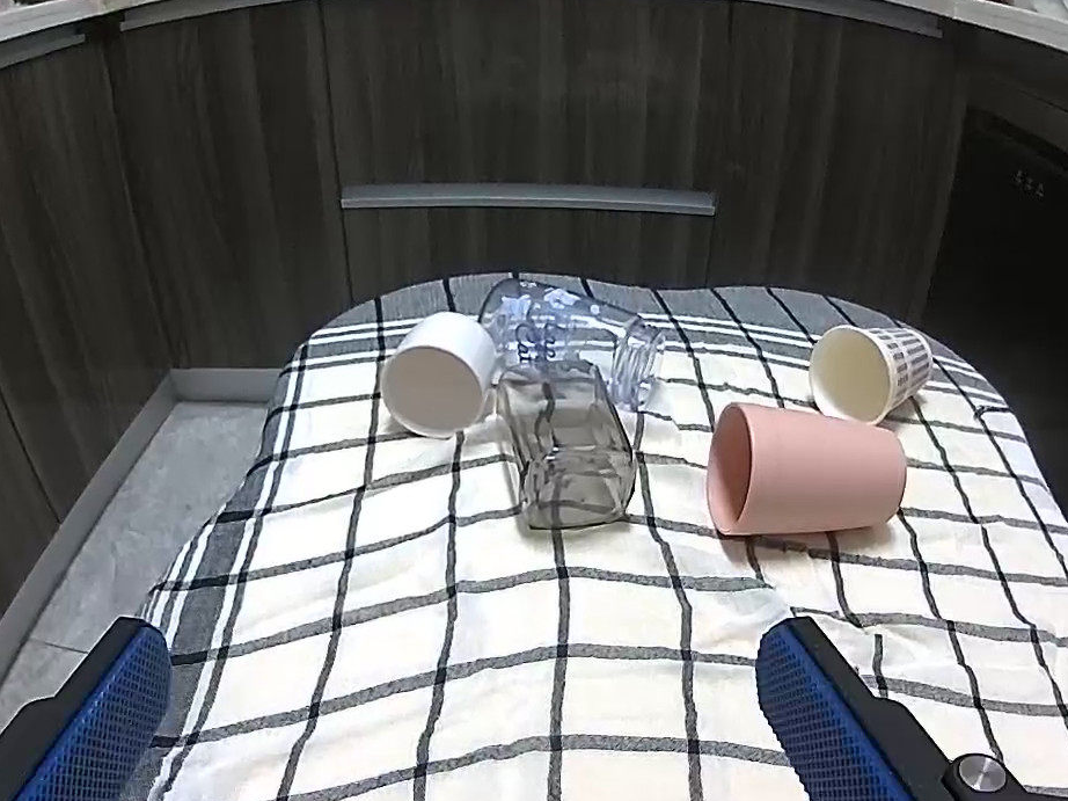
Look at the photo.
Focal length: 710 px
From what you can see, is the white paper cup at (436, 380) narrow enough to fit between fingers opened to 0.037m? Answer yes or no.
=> No
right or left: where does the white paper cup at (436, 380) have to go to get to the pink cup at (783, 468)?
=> right
